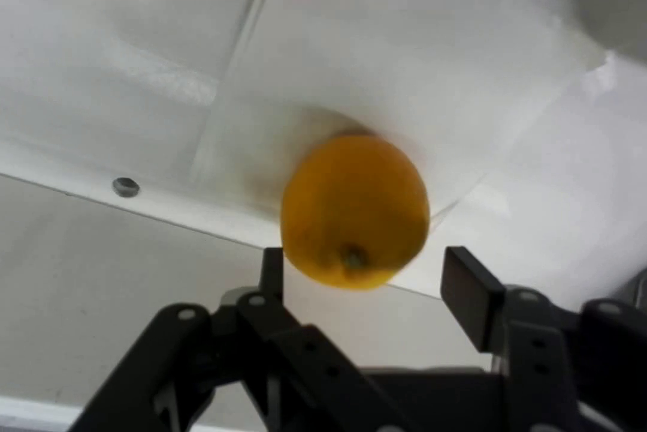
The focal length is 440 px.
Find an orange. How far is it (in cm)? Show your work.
Position in the image: (356, 203)
Endpoints: (355, 135), (355, 288)
Apparent size = 288 − 135 = 153 px
Real size ≈ 6.3 cm
Depth = focal length × real size / apparent size = 440 × 6.3 / 153 = 18.1 cm
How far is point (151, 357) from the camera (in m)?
0.10
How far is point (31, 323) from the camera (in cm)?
16.7
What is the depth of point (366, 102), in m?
0.18
